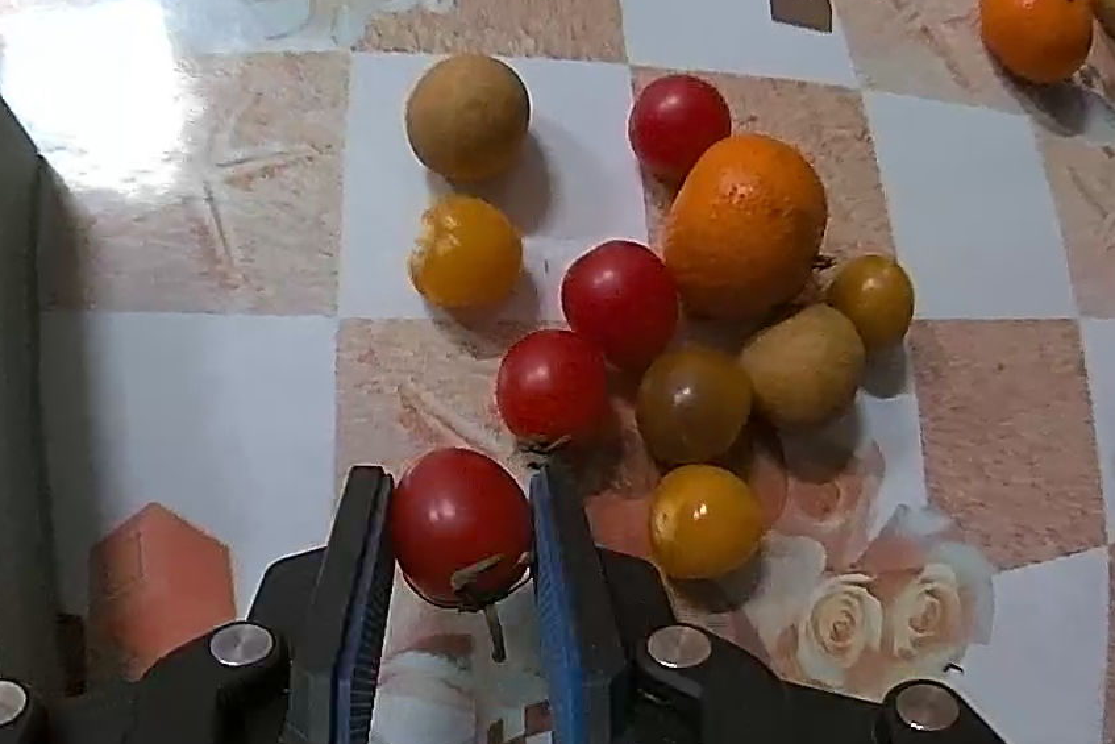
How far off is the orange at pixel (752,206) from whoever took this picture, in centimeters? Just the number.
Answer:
14.2
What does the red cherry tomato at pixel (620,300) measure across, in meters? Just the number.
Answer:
0.023
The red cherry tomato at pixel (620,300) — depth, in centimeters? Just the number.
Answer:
15.0
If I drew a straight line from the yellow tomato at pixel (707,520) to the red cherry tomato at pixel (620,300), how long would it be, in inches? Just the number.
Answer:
1.7
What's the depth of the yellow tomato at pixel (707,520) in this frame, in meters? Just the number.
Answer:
0.138
